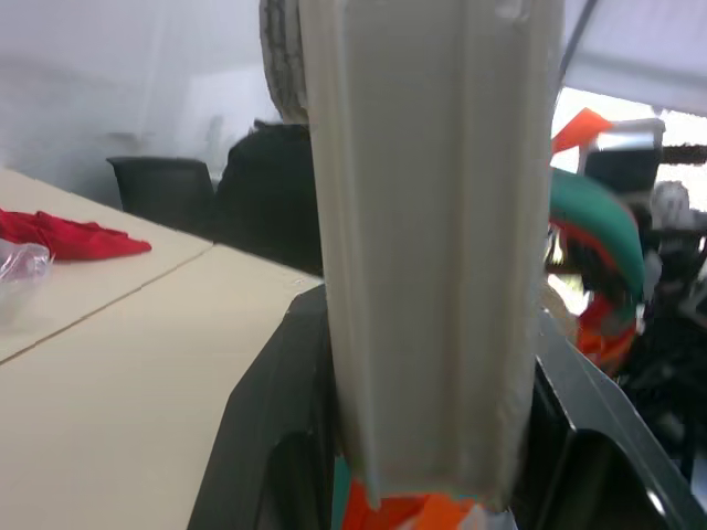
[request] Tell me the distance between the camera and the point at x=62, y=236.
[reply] From where the picture was taken, the point at x=62, y=236 is about 460 millimeters away.
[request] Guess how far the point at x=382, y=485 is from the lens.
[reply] The point at x=382, y=485 has a depth from the camera of 66 millimeters.
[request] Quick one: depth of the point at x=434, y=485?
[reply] Relative to the camera, the point at x=434, y=485 sits at a depth of 65 millimeters.
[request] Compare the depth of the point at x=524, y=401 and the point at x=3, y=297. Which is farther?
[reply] Seen from the camera, of the point at x=524, y=401 and the point at x=3, y=297 the further one is the point at x=3, y=297.
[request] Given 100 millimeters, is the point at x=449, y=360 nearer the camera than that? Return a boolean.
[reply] True
